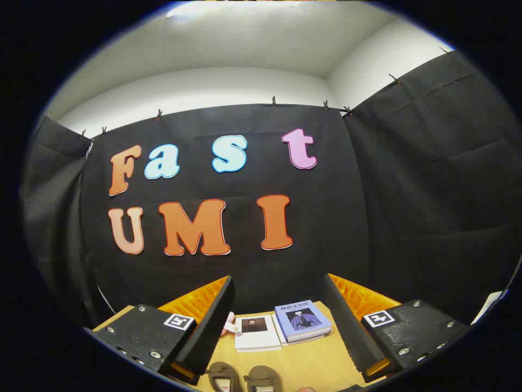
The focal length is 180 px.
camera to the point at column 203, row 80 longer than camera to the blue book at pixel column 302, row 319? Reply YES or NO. YES.
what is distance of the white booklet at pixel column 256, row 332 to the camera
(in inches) About 19.4 in.
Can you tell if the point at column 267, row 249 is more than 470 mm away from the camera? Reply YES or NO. YES.
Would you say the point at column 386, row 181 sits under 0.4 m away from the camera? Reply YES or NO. NO.
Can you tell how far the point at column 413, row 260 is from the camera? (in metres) About 0.584 m.
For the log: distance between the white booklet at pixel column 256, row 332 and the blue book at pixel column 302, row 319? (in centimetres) About 19.7 cm.
